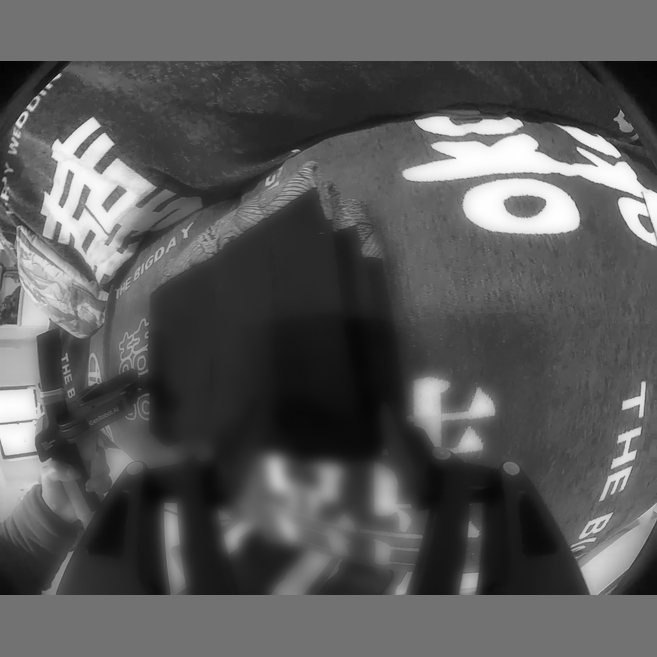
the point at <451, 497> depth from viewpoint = 2.2 in
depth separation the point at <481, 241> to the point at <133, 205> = 4.3 in
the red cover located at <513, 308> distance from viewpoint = 5.6 in
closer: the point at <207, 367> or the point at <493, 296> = the point at <493, 296>
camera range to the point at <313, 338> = 5.4 in
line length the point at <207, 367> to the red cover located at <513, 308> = 9.3 in
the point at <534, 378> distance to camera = 5.2 in
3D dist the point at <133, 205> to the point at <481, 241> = 17.6 in
